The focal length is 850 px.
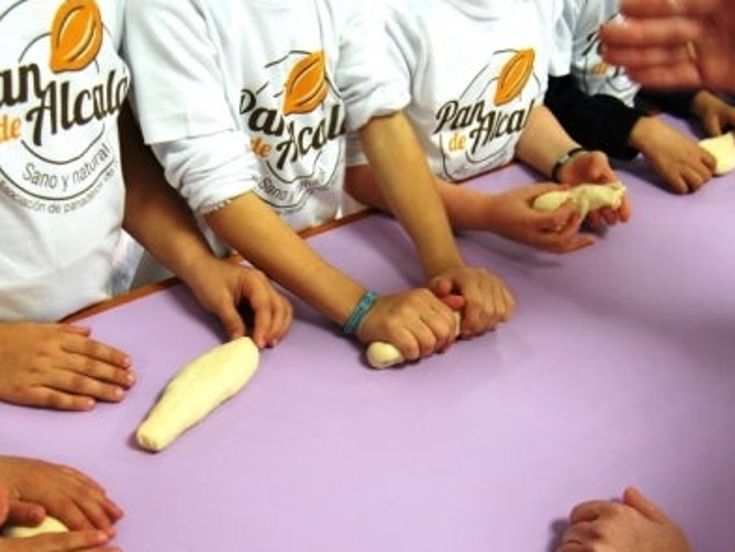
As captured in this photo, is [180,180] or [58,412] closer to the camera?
[58,412]

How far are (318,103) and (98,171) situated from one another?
24 centimetres

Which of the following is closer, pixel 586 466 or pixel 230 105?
pixel 586 466

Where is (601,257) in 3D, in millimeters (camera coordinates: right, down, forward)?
(249, -20, 921)

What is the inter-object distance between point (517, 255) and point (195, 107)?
1.23 ft

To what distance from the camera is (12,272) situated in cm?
71

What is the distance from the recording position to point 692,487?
26.1 inches

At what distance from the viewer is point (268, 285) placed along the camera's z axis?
78cm

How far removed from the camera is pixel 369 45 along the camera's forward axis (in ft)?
2.84

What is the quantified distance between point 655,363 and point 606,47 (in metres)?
0.28

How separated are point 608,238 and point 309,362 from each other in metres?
0.40

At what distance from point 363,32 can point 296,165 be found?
0.15 m

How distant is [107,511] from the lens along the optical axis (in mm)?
562

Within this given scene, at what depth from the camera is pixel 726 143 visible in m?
1.12

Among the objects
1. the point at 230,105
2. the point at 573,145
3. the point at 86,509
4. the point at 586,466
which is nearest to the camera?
the point at 86,509

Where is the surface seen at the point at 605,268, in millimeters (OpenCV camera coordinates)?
(248, -8, 902)

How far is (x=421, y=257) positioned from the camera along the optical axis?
87 cm

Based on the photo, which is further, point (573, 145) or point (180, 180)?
point (573, 145)

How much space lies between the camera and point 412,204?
0.88 m

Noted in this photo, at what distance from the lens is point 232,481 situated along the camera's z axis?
61 centimetres

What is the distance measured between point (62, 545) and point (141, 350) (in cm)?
22

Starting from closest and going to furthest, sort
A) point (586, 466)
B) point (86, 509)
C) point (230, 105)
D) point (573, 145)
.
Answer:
point (86, 509) → point (586, 466) → point (230, 105) → point (573, 145)

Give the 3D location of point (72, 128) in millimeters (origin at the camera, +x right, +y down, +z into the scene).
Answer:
(-244, -122, 697)
